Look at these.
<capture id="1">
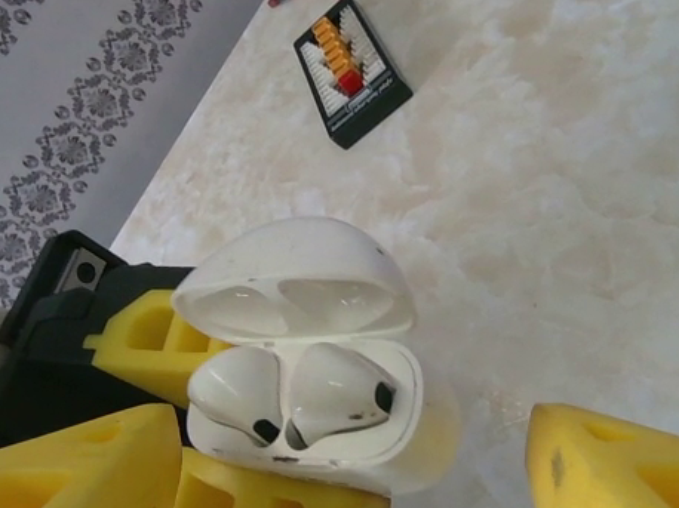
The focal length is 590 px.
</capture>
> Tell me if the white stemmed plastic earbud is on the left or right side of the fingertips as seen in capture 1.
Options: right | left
left
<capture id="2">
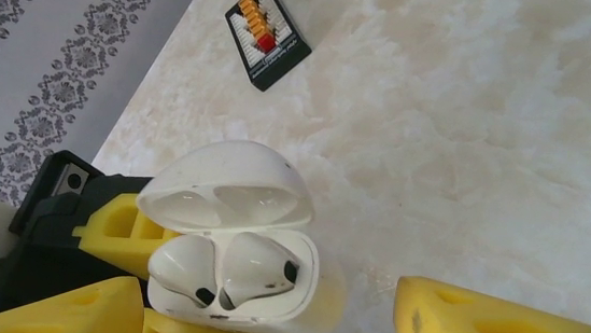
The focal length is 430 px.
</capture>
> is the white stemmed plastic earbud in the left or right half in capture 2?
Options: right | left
left
